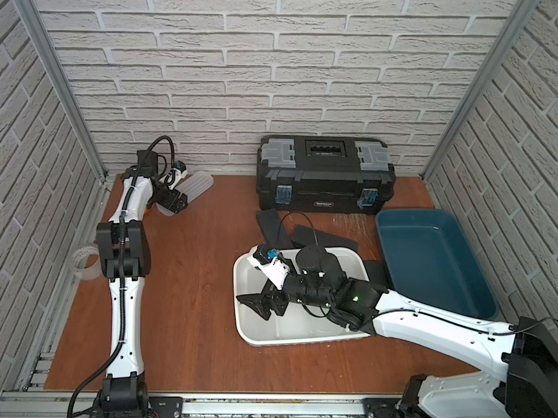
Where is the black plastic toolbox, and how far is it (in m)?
(296, 173), 0.998 m
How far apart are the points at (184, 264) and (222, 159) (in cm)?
42.2
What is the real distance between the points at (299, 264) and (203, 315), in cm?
41.8
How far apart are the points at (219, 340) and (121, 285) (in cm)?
30.8
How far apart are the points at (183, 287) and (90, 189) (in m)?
0.541
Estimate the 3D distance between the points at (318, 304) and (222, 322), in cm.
35.2
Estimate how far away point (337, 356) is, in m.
0.844
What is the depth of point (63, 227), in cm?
103.9
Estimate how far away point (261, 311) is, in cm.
65.4
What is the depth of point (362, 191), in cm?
101.3
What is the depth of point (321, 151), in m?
1.059
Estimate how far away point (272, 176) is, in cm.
99.9
